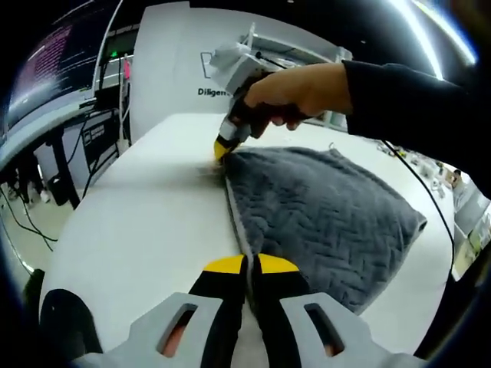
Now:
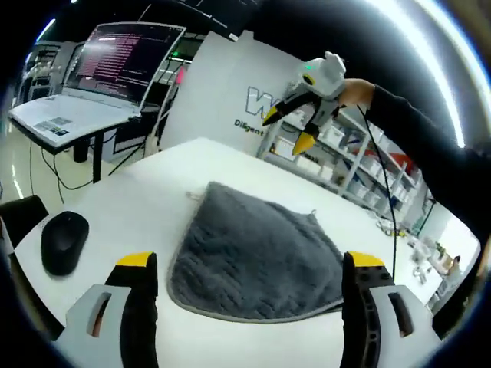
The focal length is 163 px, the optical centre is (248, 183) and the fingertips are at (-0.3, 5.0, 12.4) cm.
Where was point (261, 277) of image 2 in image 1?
[353, 238]
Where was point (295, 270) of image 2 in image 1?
[369, 212]
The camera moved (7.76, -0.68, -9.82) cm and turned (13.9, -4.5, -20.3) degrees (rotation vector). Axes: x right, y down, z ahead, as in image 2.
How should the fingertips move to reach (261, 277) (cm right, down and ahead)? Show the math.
In image 1: (353, 238)
Lens distortion: too large to triangulate
Estimated depth: about 21.5 cm
Right of the camera: about 2.0 cm
Down from the camera: about 14.2 cm
From the fingertips = (right, down, depth) - fingertips = (2.0, 14.2, 21.5) - (-0.3, 5.0, 12.4) = (2.3, 9.2, 9.1) cm
Is that point where the fingertips would close? no
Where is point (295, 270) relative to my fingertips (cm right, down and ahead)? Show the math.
In image 1: (369, 212)
Lens distortion: too large to triangulate
Estimated depth: about 25.5 cm
Right of the camera: about 8.5 cm
Down from the camera: about 15.6 cm
From the fingertips = (right, down, depth) - fingertips = (8.5, 15.6, 25.5) - (-0.3, 5.0, 12.4) = (8.8, 10.6, 13.1) cm
Is that point where the fingertips would close? no
